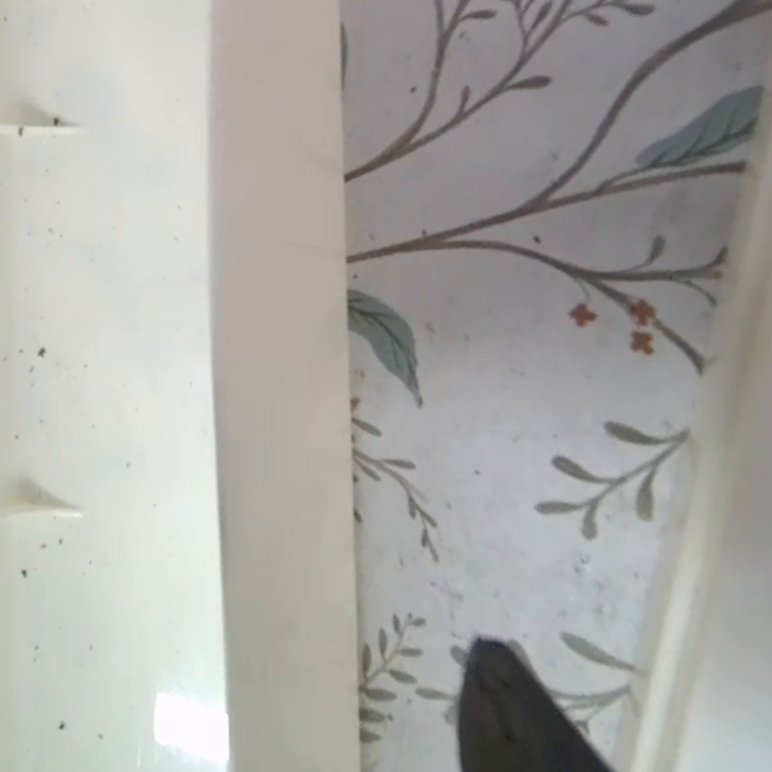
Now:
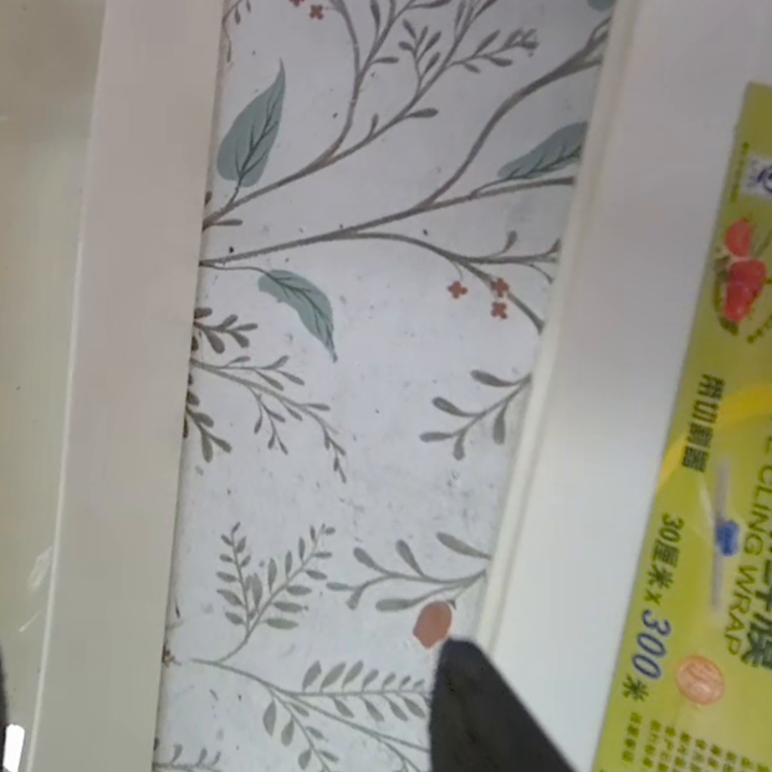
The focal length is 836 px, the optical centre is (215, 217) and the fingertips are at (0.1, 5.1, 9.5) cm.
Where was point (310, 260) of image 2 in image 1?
[384, 276]
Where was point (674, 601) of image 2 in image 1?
out of view
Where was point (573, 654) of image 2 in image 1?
out of view
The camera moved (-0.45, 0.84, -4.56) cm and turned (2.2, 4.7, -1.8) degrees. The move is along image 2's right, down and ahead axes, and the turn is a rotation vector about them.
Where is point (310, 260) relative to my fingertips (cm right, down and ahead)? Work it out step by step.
In image 1: (384, 276)
Lens distortion: small
Without the rotation = (384, 276) rotated by (-2.2, -4.7, 1.8) degrees = (312, 312)
Parallax in y = 312 − 260 = 52 px
Pixels from centre = 312 − 217 = 95 px
Depth = (focal length × move down − pixels from centre × move ahead) / parallax = (836 × 0.84 − 95 × (-4.56)) / 52 = (702.24 − (-433.2)) / 52 = 1135.44 / 52 = 21.8 cm
Right of the camera = (x − centre x) × depth / focal length = (310 − 215) × 21.8 / 836 = 2.5 cm
Down from the camera = (y − centre y) × depth / focal length = (260 − 217) × 21.8 / 836 = 1.1 cm
From the fingertips = (right, down, depth) − fingertips = (2.5, 1.1, 21.8) − (0.1, 5.1, 9.5) = (2.4, -4.0, 12.3) cm
Between the fingers? no
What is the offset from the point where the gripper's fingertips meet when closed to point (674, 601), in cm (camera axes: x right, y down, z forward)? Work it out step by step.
In image 1: out of view, so can't triangulate
Depth ≈ 15.8 cm
Right of the camera ≈ 8.7 cm
Down from the camera ≈ 6.8 cm
From the fingertips = (right, down, depth) − fingertips = (8.7, 6.8, 15.8) − (0.1, 5.1, 9.5) = (8.6, 1.7, 6.3) cm
Between the fingers? no
